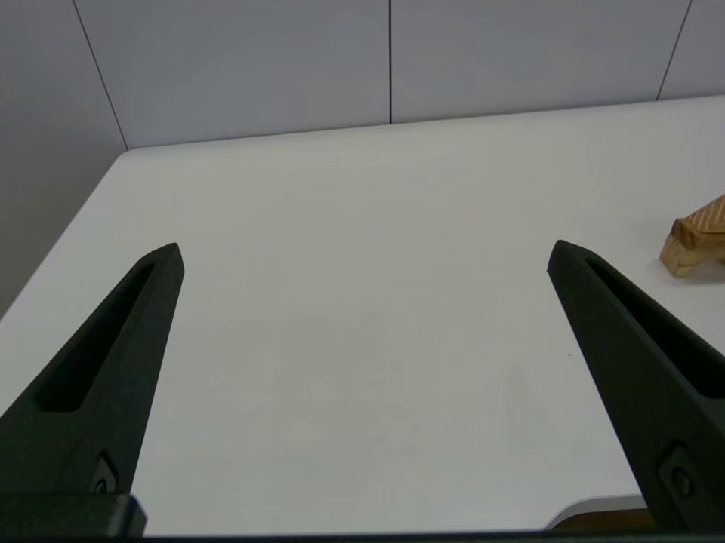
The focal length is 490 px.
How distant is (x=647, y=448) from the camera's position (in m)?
0.09

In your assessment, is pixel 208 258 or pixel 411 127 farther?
pixel 411 127

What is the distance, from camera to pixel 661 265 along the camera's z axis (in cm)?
45.0

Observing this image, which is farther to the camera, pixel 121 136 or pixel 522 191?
pixel 121 136

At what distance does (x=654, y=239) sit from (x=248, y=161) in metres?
0.48

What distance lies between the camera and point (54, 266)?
1.587 ft

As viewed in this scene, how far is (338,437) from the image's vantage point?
0.32 metres

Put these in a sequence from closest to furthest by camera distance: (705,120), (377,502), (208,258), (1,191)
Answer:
(377,502), (208,258), (705,120), (1,191)

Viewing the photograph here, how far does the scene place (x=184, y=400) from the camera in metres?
0.35

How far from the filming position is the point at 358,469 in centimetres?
30.6

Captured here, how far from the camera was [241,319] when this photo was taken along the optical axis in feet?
1.36

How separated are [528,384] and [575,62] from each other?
537 mm

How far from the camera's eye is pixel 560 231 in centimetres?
49.6

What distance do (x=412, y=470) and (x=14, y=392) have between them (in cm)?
30.8

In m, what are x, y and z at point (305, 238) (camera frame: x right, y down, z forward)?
(-0.060, -0.034, 0.504)

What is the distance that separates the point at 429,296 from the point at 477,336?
59mm

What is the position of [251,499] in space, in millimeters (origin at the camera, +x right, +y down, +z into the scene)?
(-68, 140, 292)

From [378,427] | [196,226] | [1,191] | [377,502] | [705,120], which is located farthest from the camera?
[1,191]

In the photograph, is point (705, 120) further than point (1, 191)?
No

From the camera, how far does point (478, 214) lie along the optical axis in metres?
0.53

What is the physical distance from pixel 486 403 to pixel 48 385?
0.31 m

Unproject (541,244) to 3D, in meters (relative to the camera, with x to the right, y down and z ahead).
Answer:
(0.172, -0.026, 0.479)

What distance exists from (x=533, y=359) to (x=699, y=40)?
0.60 m
